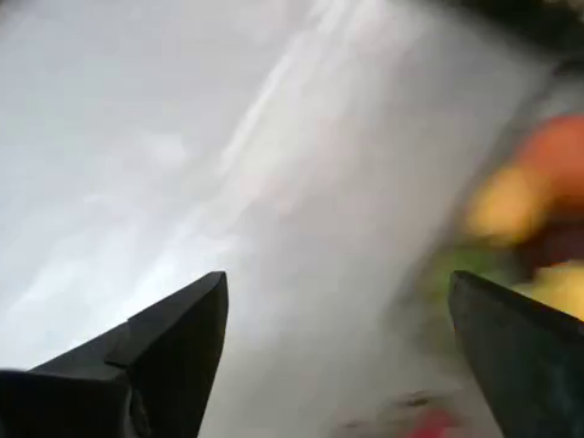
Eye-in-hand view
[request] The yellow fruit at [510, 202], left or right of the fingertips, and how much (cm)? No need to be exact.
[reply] Roughly 14 centimetres to the right for the yellow fruit at [510, 202].
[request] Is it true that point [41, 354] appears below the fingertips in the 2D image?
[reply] Yes.
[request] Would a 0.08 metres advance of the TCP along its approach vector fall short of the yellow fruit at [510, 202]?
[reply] yes
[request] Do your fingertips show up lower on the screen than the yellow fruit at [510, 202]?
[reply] Yes.
